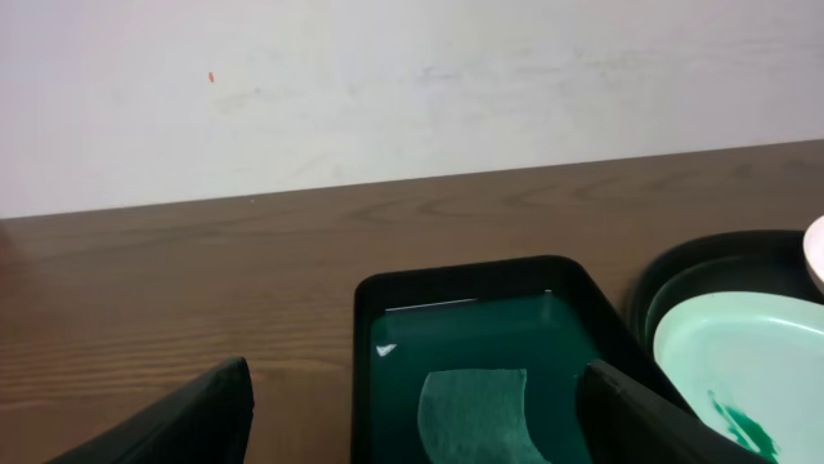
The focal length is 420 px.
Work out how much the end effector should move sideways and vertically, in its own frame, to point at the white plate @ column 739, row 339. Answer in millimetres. 241 millimetres to the right / 134 millimetres down.
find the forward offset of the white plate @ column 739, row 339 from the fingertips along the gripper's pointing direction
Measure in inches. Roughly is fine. About 7 inches.
